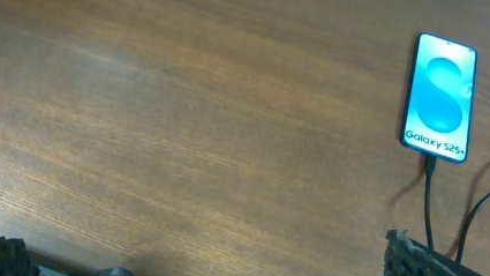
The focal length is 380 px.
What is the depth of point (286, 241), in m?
0.38
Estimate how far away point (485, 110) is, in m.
0.45
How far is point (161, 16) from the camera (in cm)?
45.0
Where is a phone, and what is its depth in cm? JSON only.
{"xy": [436, 120], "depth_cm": 43.1}
